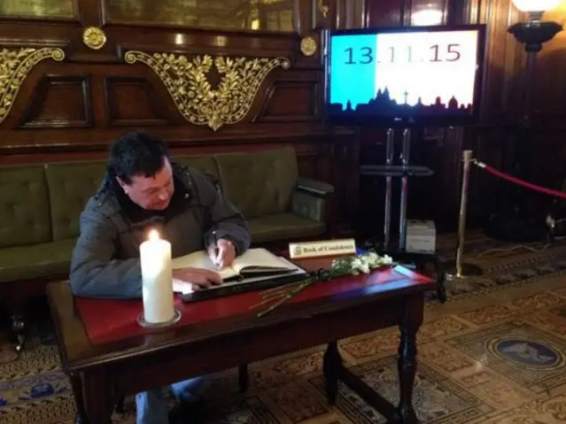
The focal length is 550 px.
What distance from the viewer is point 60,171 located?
3003 mm

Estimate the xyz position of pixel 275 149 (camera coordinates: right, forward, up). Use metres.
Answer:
(-0.05, 3.71, 0.43)

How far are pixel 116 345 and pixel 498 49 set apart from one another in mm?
4184

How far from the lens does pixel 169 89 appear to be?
132 inches

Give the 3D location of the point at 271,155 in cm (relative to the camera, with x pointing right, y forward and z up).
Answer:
(-8, 362, 38)

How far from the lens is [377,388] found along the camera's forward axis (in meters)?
2.24

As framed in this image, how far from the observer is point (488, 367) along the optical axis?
241 cm

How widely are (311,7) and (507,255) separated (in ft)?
7.53

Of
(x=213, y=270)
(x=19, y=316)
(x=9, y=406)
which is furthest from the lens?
(x=19, y=316)

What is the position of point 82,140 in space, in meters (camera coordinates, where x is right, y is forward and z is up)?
(-1.17, 3.19, 0.42)

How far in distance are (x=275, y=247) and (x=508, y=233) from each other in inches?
87.9

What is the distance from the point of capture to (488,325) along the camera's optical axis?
285cm

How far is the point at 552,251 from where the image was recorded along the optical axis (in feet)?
13.7

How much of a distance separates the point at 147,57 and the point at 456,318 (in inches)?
91.4

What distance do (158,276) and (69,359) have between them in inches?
10.7

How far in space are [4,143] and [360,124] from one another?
208 centimetres

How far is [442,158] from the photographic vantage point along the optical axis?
4515 millimetres

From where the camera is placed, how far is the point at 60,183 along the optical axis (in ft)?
9.78

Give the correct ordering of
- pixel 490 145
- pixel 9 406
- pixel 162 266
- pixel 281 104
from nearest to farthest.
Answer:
pixel 162 266, pixel 9 406, pixel 281 104, pixel 490 145

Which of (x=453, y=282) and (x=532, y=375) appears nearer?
(x=532, y=375)

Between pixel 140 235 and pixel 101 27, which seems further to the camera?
pixel 101 27

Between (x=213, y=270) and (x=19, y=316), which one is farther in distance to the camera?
(x=19, y=316)

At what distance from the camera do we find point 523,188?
4616 mm
